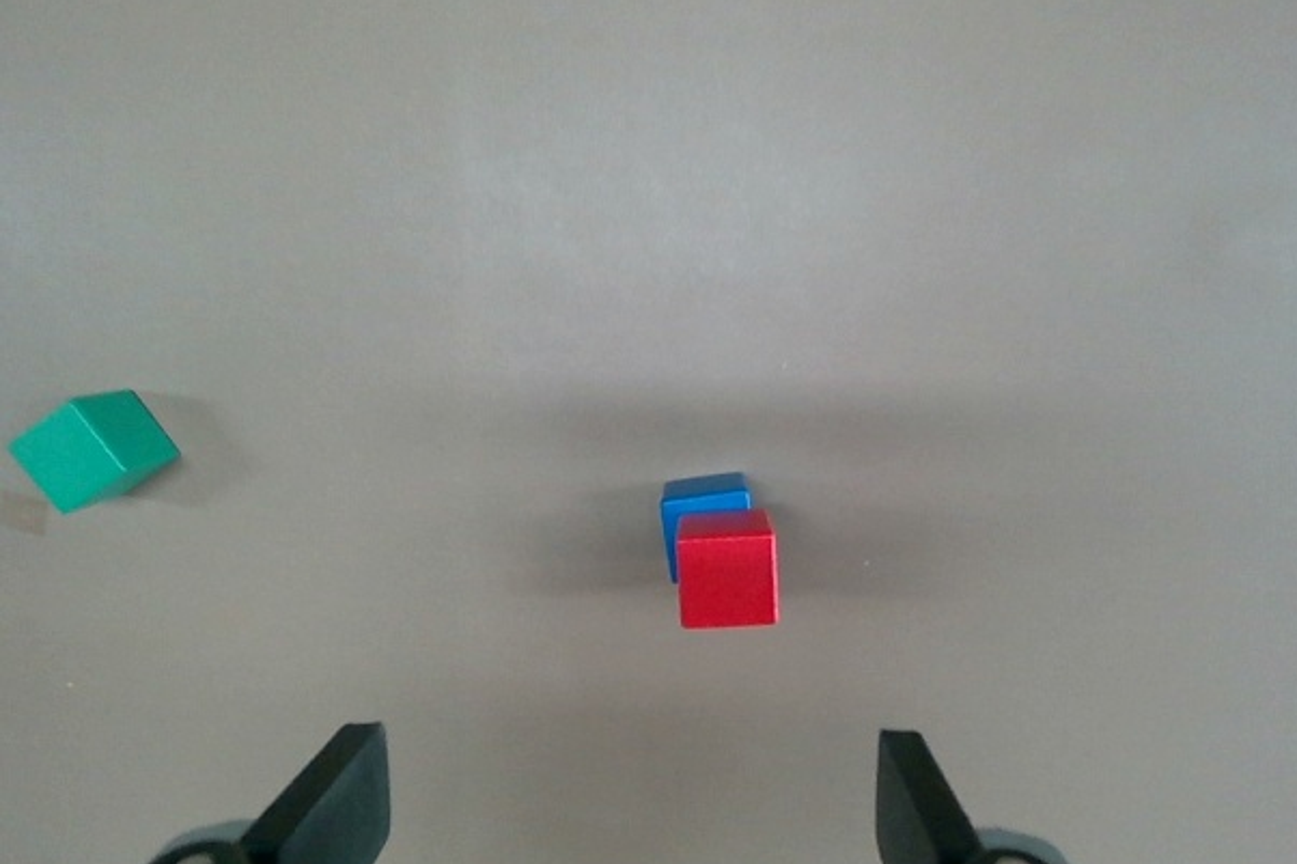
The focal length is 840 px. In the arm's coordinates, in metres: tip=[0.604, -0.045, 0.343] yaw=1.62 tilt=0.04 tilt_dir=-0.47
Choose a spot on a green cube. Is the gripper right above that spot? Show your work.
Green cube: at (98, 444)
Going straight down, the gripper lands at: (681, 458)
Error right in the picture ≈ -0.323 m
Error up in the picture ≈ 0.018 m
Picture right, in the arm's axes = (cos(yaw), sin(yaw)) = (cos(1.62), sin(1.62)) = (-0.049, 0.999)
Picture up, in the arm's axes = (-sin(yaw), cos(yaw)) = (-0.999, -0.049)
Move = error right · picture right + error up · picture up = -0.323 · (-0.049, 0.999) + 0.018 · (-0.999, -0.049) = (-0.002, -0.324) m
Target = tip + move = (0.604, -0.045) + (-0.002, -0.324) = (0.602, -0.369) m
Distance to move = √((-0.002)² + (-0.324)²) = 0.324 m
Lined up (within 0.02 m)? 0.324 ≥ 0.02, so no
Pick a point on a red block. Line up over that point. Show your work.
Red block: at (724, 548)
Going straight down, the gripper lands at: (681, 458)
Error right in the picture ≈ 0.024 m
Error up in the picture ≈ -0.029 m
Picture right, in the arm's axes = (cos(yaw), sin(yaw)) = (cos(1.62), sin(1.62)) = (-0.049, 0.999)
Picture up, in the arm's axes = (-sin(yaw), cos(yaw)) = (-0.999, -0.049)
Move = error right · picture right + error up · picture up = 0.024 · (-0.049, 0.999) + (-0.029) · (-0.999, -0.049) = (0.028, 0.025) m
Target = tip + move = (0.604, -0.045) + (0.028, 0.025) = (0.632, -0.020) m
Distance to move = √(0.028² + 0.025²) = 0.038 m
Lined up already (within 0.02 m)? 0.038 ≥ 0.02, so no
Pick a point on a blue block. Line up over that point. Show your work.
Blue block: at (724, 492)
Going straight down, the gripper lands at: (681, 458)
Error right in the picture ≈ 0.024 m
Error up in the picture ≈ -0.013 m
Picture right, in the arm's axes = (cos(yaw), sin(yaw)) = (cos(1.62), sin(1.62)) = (-0.049, 0.999)
Picture up, in the arm's axes = (-sin(yaw), cos(yaw)) = (-0.999, -0.049)
Move = error right · picture right + error up · picture up = 0.024 · (-0.049, 0.999) + (-0.013) · (-0.999, -0.049) = (0.012, 0.025) m
Target = tip + move = (0.604, -0.045) + (0.012, 0.025) = (0.616, -0.020) m
Distance to move = √(0.012² + 0.025²) = 0.028 m
Lined up already (within 0.02 m)? 0.028 ≥ 0.02, so no
